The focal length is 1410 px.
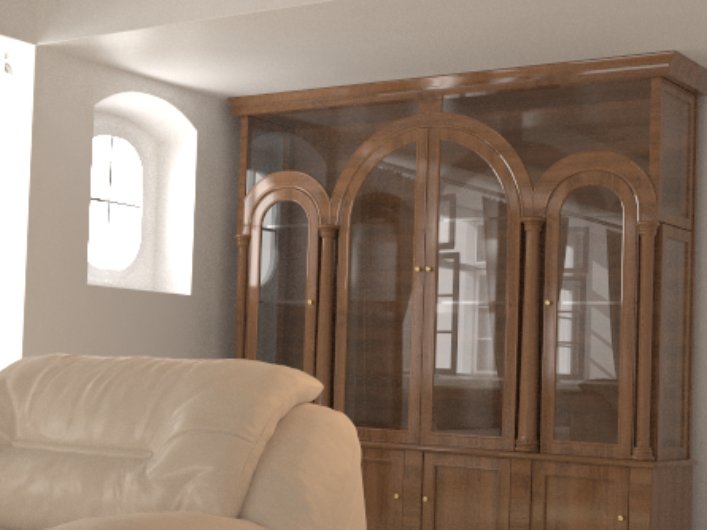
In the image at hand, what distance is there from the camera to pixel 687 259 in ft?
21.5

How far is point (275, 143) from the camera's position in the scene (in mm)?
7302

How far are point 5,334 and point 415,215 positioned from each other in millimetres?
2030

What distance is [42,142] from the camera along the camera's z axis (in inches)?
247

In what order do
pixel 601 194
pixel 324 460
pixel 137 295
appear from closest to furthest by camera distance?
pixel 324 460 < pixel 601 194 < pixel 137 295

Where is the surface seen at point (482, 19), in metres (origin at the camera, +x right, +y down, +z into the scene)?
(0.50, -0.97, 5.72)

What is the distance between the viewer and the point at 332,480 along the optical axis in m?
3.26

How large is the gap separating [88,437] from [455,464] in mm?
3397

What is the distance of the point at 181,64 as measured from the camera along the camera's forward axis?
662 cm

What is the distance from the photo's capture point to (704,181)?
22.0 ft

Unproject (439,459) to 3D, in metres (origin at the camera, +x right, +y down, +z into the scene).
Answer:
(0.39, 0.91, 6.61)

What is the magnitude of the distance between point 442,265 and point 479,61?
972 millimetres

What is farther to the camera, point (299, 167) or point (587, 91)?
point (299, 167)

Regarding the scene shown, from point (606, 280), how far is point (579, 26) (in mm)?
1164

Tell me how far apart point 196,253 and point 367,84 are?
1.23 m

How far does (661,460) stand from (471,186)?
4.97ft

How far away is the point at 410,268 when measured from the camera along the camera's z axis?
6.83m

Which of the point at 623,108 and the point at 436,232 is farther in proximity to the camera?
the point at 436,232

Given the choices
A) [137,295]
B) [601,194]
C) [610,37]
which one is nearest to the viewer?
[610,37]

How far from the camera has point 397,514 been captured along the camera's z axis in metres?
6.70

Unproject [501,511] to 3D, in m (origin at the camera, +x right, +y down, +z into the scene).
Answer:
(0.66, 1.11, 6.43)

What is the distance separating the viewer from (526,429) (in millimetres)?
6412

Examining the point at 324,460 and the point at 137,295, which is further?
the point at 137,295
